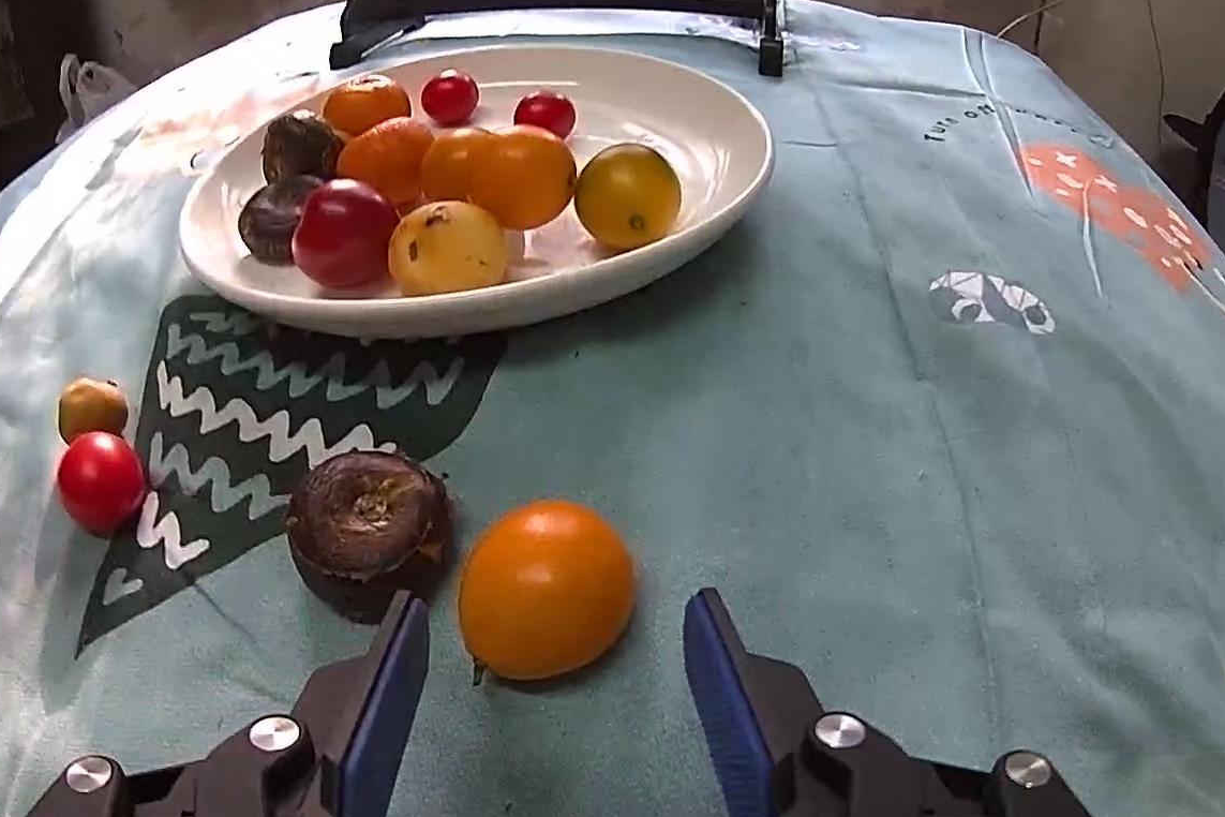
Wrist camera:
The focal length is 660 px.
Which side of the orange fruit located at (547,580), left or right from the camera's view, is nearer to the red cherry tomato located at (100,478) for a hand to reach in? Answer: Left
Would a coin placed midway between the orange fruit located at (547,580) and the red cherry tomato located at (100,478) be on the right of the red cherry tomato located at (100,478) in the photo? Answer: Yes
